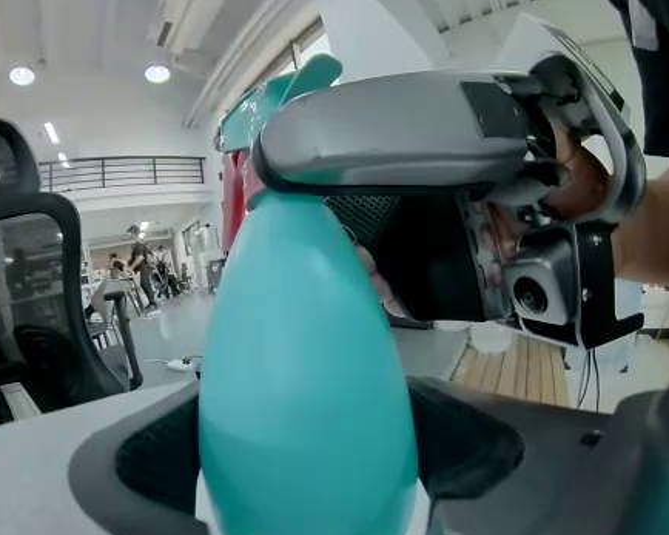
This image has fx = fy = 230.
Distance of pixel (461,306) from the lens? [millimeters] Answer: ~116 mm.
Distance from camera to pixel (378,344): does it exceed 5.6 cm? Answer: Yes.
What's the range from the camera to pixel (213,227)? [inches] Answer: ~208 in.
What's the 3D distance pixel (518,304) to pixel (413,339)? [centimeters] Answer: ~175 cm.
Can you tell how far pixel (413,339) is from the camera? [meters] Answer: ~1.69 m.
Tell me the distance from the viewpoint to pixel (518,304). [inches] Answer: ~4 in.
